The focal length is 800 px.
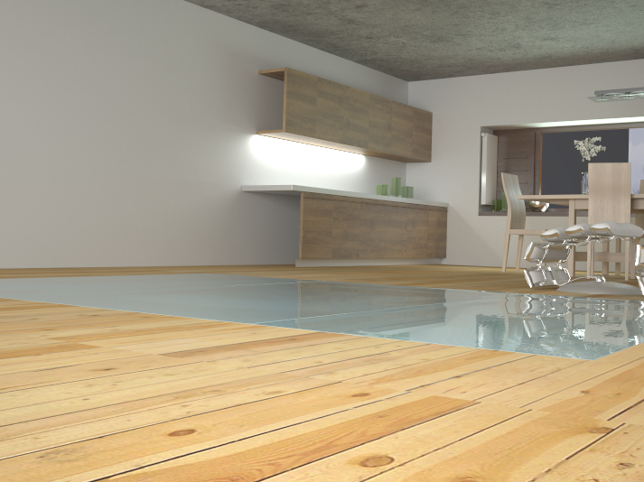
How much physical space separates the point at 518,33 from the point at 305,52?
7.68 ft

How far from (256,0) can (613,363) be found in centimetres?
609

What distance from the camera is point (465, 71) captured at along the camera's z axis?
393 inches

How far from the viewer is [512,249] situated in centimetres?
984

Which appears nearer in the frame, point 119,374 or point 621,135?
point 119,374

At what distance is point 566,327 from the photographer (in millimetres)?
2723

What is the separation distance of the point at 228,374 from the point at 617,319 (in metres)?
1.96

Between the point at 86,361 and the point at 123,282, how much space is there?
300 centimetres

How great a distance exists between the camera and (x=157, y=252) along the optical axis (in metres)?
7.23

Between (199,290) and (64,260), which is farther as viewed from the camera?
(64,260)

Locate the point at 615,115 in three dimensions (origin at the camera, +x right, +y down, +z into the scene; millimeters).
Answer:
(3408, -1452, 9112)

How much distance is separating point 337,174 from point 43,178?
155 inches

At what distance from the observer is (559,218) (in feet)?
31.1

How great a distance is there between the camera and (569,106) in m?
9.44

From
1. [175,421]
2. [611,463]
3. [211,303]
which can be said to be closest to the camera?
[611,463]

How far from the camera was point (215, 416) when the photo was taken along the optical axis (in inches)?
49.3

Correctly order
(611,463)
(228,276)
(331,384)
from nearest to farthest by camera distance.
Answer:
(611,463), (331,384), (228,276)

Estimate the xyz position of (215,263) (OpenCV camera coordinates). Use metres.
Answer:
(-1.03, 0.21, 7.83)

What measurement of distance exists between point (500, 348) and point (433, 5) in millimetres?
5704

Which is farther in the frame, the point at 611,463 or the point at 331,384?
the point at 331,384

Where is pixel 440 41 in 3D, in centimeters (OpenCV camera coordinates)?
(128, -215, 854)

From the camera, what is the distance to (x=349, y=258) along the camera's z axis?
28.5ft

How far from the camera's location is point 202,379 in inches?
61.9
